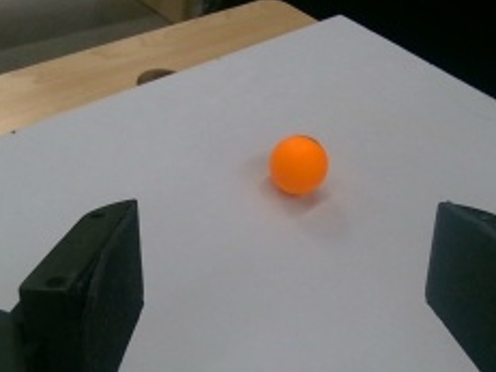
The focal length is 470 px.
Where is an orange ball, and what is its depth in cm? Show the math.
Pixel: (299, 162)
Edges: (269, 165), (327, 165)
Apparent size = 327 - 269 = 58 px
Physical size ≈ 3.9 cm
Distance = focal length · physical size / apparent size = 470 · 3.9 / 58 = 31.6 cm
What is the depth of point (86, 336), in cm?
7.1
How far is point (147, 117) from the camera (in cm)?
36.5
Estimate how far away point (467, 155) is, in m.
0.396
